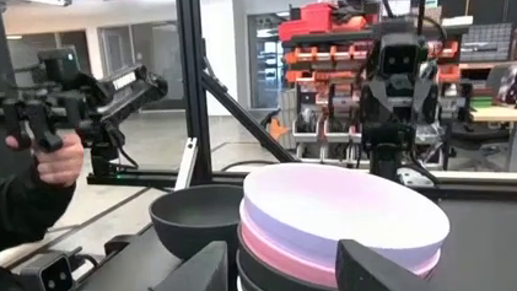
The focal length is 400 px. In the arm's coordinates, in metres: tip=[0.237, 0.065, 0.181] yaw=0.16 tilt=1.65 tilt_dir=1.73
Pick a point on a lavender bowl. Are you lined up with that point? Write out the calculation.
Lavender bowl: at (316, 204)
Where the gripper would land if lowered vertically: below the picture
Error right in the picture ~ 0.046 m
Error up in the picture ~ 0.210 m
Picture right, in the arm's axes = (cos(yaw), sin(yaw)) = (cos(0.16), sin(0.16)) = (0.987, 0.159)
Picture up, in the arm's axes = (-sin(yaw), cos(yaw)) = (-0.159, 0.987)
Move = error right * picture right + error up * picture up = 0.046 * (0.987, 0.159) + 0.210 * (-0.159, 0.987) = (0.012, 0.215) m
New position = tip + move = (0.237, 0.065) + (0.012, 0.215) = (0.249, 0.280) m
Length of the move = sqrt(0.012**2 + 0.215**2) = 0.215 m
Lined up (within 0.02 m)? 0.215 >= 0.02, so no
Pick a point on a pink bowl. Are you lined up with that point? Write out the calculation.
Pink bowl: at (296, 267)
Where the gripper would land if lowered vertically: below the picture
Error right in the picture ~ 0.018 m
Error up in the picture ~ 0.120 m
Picture right, in the arm's axes = (cos(yaw), sin(yaw)) = (cos(0.16), sin(0.16)) = (0.987, 0.159)
Picture up, in the arm's axes = (-sin(yaw), cos(yaw)) = (-0.159, 0.987)
Move = error right * picture right + error up * picture up = 0.018 * (0.987, 0.159) + 0.120 * (-0.159, 0.987) = (-0.001, 0.121) m
New position = tip + move = (0.237, 0.065) + (-0.001, 0.121) = (0.236, 0.186) m
Length of the move = sqrt((-0.001)**2 + 0.121**2) = 0.121 m
Lined up (within 0.02 m)? 0.121 >= 0.02, so no
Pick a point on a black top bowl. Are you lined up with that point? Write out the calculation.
Black top bowl: at (195, 216)
Where the gripper would land if lowered vertically: below the picture
Error right in the picture ~ -0.084 m
Error up in the picture ~ 0.417 m
Picture right, in the arm's axes = (cos(yaw), sin(yaw)) = (cos(0.16), sin(0.16)) = (0.987, 0.159)
Picture up, in the arm's axes = (-sin(yaw), cos(yaw)) = (-0.159, 0.987)
Move = error right * picture right + error up * picture up = -0.084 * (0.987, 0.159) + 0.417 * (-0.159, 0.987) = (-0.149, 0.398) m
New position = tip + move = (0.237, 0.065) + (-0.149, 0.398) = (0.088, 0.463) m
Length of the move = sqrt((-0.149)**2 + 0.398**2) = 0.425 m
Lined up (within 0.02 m)? 0.425 >= 0.02, so no
